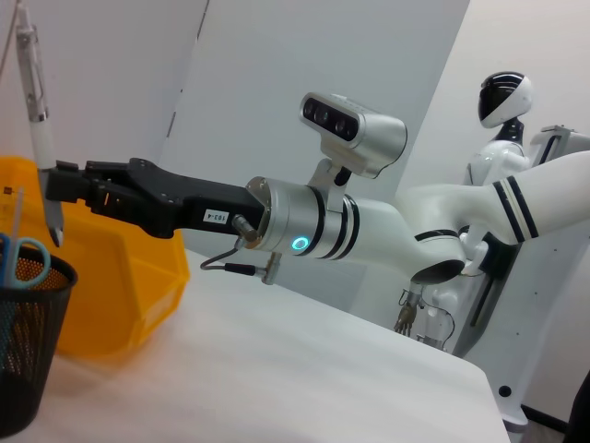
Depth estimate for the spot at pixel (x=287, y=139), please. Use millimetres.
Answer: Approximately 945mm.
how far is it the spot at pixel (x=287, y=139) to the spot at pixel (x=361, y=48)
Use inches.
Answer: My estimate is 7.5in.
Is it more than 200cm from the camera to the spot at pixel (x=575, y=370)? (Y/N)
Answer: Y
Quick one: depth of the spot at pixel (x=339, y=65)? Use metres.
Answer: Roughly 0.926m from the viewpoint.
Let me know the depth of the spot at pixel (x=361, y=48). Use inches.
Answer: 36.3in, roughly.
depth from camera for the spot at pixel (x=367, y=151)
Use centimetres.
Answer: Close to 42.1cm.
